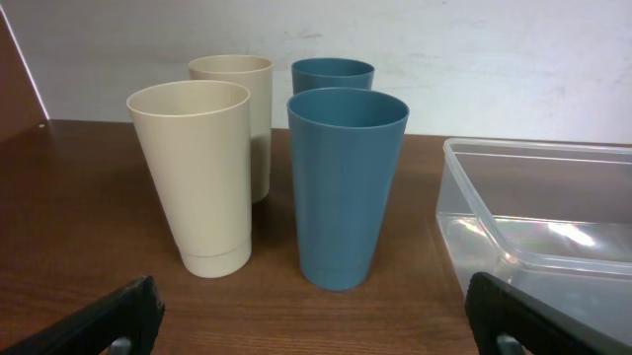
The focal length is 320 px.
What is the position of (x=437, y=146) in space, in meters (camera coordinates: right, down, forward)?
(0.217, -0.057, 0.576)

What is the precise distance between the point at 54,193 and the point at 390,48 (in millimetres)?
547

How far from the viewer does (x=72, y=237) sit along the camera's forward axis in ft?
1.147

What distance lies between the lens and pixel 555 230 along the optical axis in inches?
14.84

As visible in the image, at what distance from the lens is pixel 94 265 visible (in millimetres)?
316

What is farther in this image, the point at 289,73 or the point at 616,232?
the point at 289,73

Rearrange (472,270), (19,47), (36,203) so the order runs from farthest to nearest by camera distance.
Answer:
1. (19,47)
2. (36,203)
3. (472,270)

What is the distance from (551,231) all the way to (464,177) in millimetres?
180

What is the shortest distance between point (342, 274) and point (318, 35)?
1.365 feet

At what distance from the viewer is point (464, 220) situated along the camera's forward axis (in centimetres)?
29.4

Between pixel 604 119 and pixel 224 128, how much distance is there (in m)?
0.709

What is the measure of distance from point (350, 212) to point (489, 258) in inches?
4.41

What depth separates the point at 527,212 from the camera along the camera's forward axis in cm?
38.8

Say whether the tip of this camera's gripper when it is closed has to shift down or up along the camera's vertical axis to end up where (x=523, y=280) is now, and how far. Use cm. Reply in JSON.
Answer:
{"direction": "down", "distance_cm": 3.6}

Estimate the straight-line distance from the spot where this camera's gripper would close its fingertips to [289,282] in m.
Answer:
0.221

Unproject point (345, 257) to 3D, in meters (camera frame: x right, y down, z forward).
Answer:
(0.024, 0.068, 0.273)

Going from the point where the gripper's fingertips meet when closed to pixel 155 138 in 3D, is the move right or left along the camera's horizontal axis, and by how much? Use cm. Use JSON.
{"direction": "left", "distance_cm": 11.0}

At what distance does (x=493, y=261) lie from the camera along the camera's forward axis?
233 mm

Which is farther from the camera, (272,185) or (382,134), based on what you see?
(272,185)

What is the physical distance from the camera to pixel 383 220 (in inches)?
15.36

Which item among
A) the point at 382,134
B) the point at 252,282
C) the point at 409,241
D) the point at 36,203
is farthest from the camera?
the point at 36,203

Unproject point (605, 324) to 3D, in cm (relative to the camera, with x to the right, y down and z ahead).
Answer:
(21.3, 10.8, 23.4)

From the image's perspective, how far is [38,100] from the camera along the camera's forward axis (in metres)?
0.620

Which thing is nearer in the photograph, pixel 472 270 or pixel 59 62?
pixel 472 270

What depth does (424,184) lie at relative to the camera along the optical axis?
18.28 inches

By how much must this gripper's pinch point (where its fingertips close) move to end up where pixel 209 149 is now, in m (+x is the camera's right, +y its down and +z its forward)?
(-0.076, -0.054, 0.135)

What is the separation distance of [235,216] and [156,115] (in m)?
0.108
